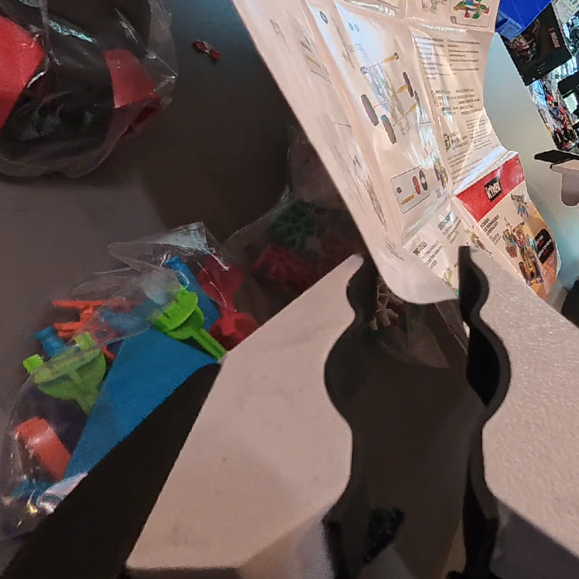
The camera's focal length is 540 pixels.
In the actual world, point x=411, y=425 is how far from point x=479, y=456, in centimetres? 24.1 cm
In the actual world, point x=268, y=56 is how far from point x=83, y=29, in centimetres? 10.5 cm
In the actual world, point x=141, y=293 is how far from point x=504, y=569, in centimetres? 15.5 cm
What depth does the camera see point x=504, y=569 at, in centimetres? About 6.6 cm from the camera.
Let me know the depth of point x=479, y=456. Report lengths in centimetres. Looks like 7.1 cm.
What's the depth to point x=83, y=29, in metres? 0.206 m, roughly.
